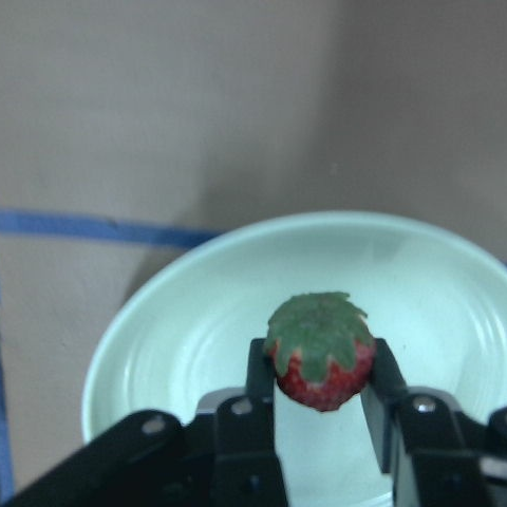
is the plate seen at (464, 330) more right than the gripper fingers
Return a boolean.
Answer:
True
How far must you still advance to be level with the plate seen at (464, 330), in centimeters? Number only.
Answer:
5.6
